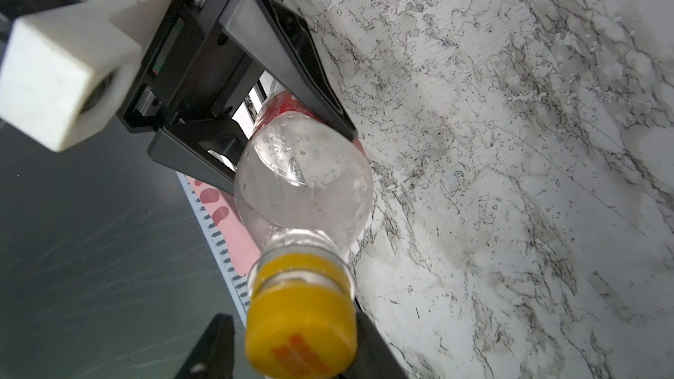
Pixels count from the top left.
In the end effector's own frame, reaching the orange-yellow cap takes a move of 1 mm to the right, 19 mm up and 13 mm back.
